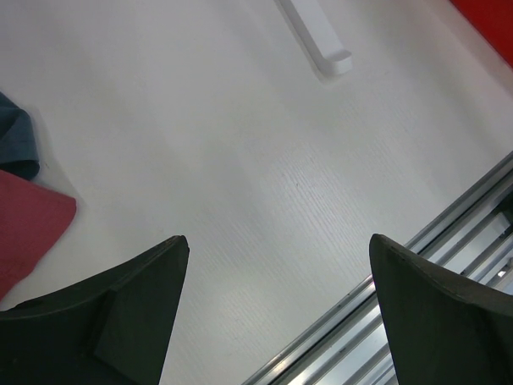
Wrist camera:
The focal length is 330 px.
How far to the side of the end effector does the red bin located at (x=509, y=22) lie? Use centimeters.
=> 27.3 cm right
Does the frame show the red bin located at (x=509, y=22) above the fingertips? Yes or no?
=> Yes
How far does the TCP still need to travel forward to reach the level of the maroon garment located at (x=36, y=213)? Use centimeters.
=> 7.9 cm
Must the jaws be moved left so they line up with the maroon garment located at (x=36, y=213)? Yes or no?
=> Yes
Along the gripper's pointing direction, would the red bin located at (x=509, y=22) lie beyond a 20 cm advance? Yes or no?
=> Yes
